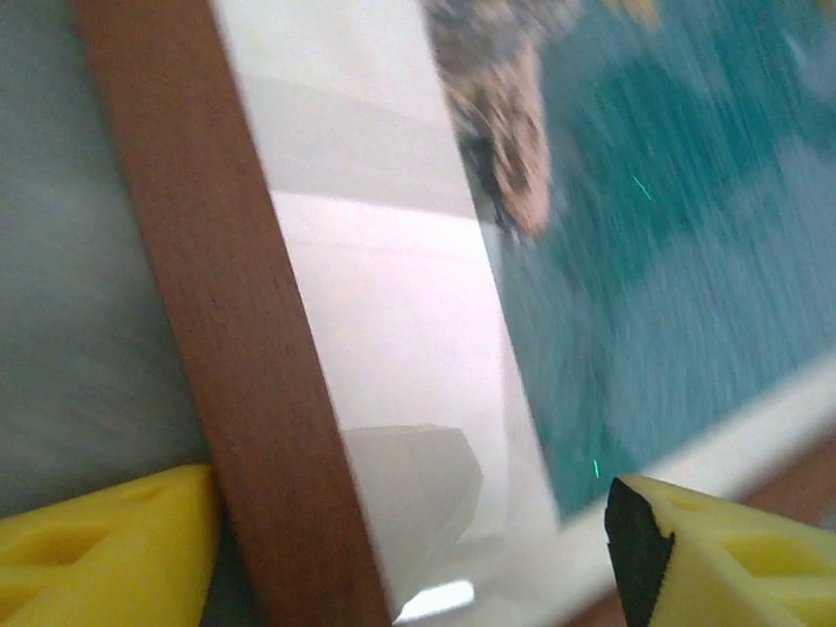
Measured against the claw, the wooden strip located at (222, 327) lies left.
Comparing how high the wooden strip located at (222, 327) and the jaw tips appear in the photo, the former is higher.
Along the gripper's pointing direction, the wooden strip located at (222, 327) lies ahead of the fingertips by 0.6 cm.
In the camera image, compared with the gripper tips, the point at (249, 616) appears lower.
